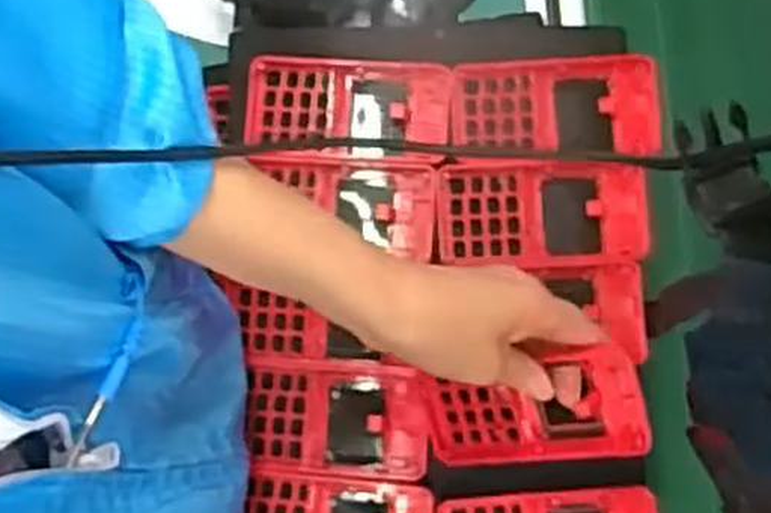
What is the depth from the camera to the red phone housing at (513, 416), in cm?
60.1
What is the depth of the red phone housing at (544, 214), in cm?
64.3
